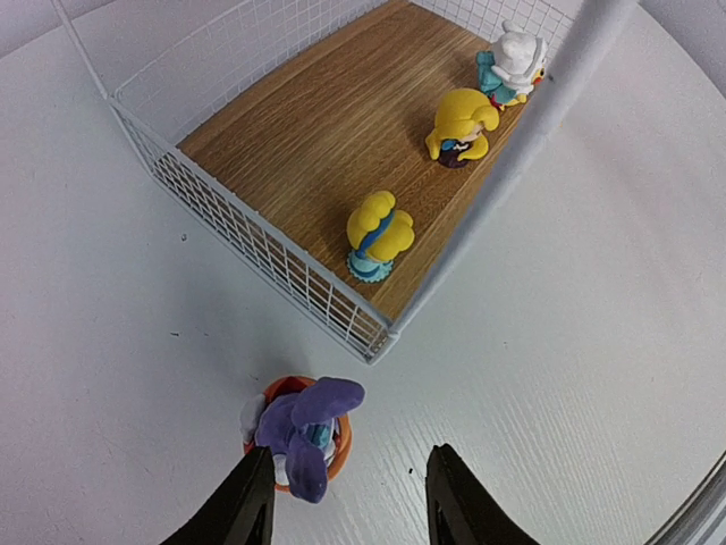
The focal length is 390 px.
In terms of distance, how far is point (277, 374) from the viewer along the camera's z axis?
20.6 centimetres

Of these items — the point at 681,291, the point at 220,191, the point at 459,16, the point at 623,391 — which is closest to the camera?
the point at 220,191

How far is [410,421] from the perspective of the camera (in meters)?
0.20

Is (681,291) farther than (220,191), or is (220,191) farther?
(681,291)

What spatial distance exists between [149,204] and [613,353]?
336 millimetres

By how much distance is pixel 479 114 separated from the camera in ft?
0.65

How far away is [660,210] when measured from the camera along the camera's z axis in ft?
0.88

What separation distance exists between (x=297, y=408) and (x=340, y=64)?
10.33 inches

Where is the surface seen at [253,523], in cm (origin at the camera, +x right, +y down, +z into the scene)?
(-2.2, 5.9, 7.3)

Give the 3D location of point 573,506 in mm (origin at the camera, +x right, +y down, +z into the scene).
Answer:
(140, 152, 183)

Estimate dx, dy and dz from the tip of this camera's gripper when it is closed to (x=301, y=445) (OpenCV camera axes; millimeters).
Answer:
(-15, 0, 12)

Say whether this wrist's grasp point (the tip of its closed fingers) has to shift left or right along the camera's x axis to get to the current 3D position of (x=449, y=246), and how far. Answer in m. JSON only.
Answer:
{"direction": "right", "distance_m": 0.018}

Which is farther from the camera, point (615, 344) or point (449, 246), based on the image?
point (615, 344)

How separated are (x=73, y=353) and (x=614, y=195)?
419 millimetres

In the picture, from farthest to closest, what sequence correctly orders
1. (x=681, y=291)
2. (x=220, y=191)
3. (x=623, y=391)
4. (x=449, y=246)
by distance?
(x=681, y=291) > (x=623, y=391) > (x=220, y=191) > (x=449, y=246)

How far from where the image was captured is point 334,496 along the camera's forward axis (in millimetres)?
183

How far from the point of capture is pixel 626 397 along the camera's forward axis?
21.0 centimetres

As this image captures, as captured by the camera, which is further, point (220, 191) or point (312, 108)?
point (312, 108)

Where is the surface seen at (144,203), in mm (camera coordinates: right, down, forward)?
(-143, -43, 239)

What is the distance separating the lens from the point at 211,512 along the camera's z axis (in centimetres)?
6.1

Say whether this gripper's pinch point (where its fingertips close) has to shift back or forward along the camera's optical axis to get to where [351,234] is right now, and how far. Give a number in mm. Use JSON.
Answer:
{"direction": "forward", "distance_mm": 88}

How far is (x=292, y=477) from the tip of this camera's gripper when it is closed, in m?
0.02

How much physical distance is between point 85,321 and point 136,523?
13.0 cm

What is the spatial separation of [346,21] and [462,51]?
11.0cm

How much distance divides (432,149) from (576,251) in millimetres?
128

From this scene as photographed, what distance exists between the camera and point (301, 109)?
0.26 m

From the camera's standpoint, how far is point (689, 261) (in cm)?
25.3
